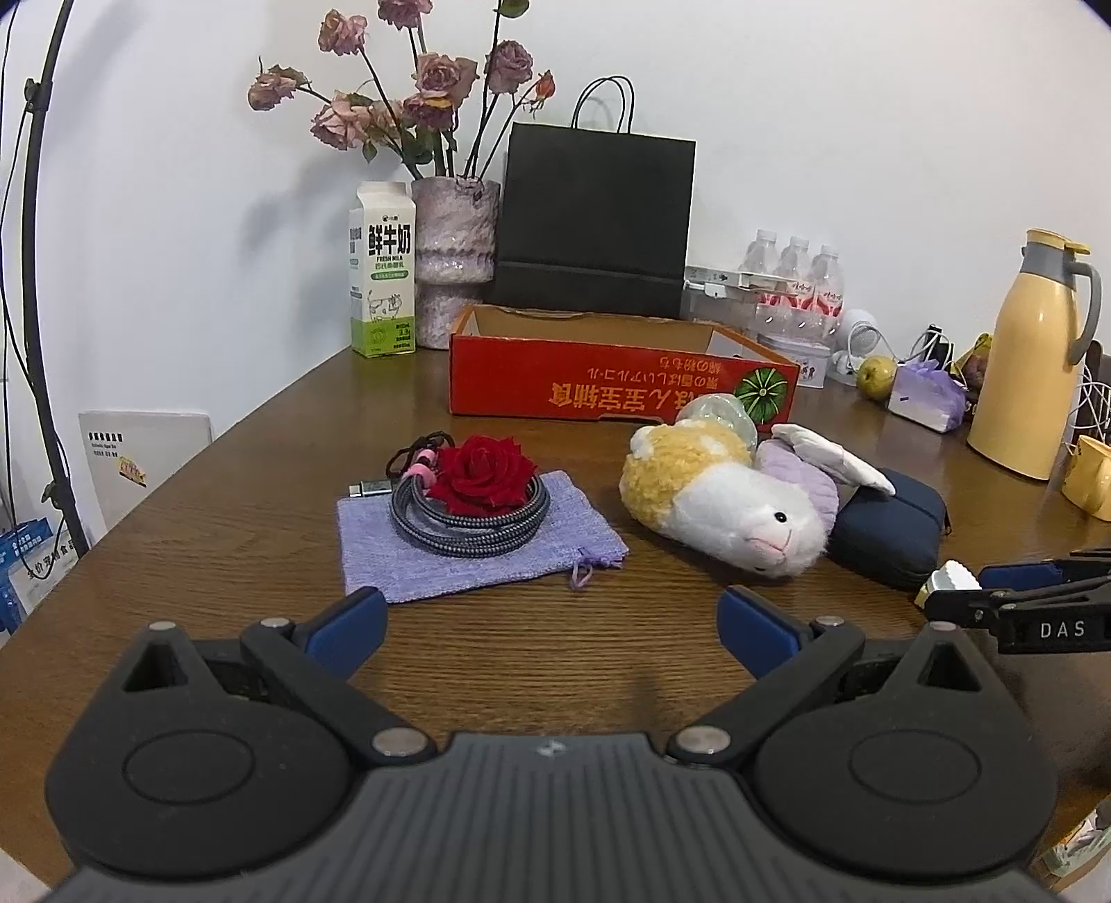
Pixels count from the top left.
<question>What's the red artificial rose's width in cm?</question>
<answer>5.4 cm</answer>
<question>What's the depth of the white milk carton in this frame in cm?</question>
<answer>61.4 cm</answer>
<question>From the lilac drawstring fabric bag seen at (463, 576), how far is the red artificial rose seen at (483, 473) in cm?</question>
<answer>6.2 cm</answer>
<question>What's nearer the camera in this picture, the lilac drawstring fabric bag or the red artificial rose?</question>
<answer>The lilac drawstring fabric bag</answer>
